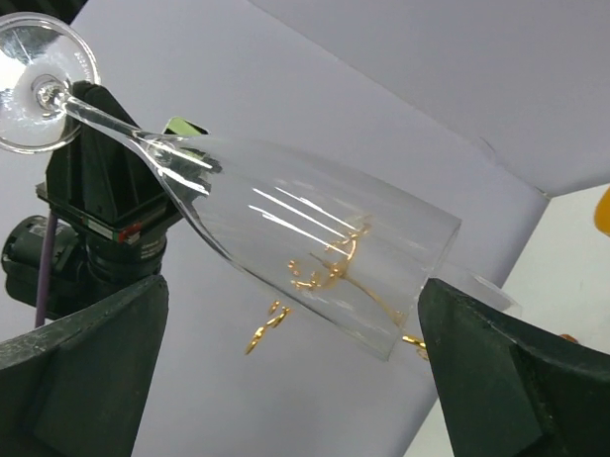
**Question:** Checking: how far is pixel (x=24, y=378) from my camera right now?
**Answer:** about 0.070 metres

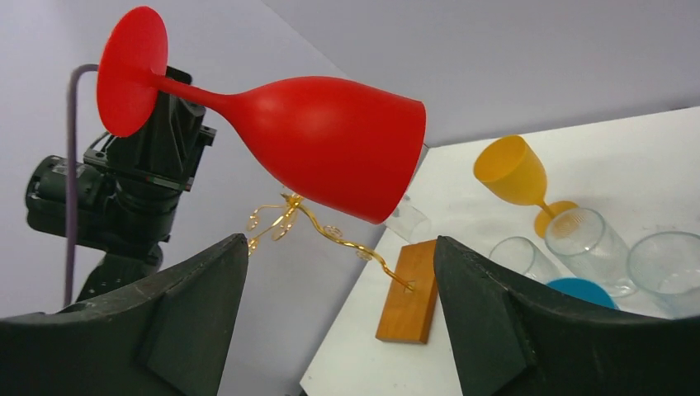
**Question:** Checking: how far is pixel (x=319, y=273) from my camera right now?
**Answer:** about 0.892 metres

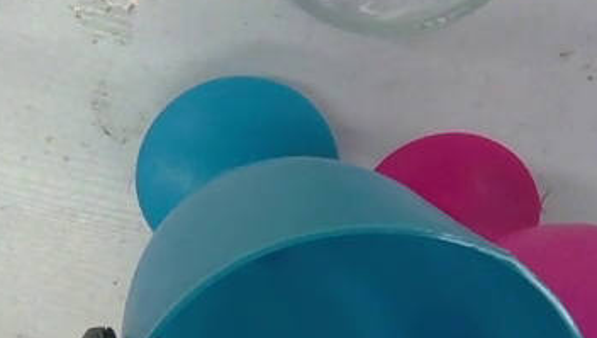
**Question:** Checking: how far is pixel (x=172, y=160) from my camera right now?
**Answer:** about 0.277 metres

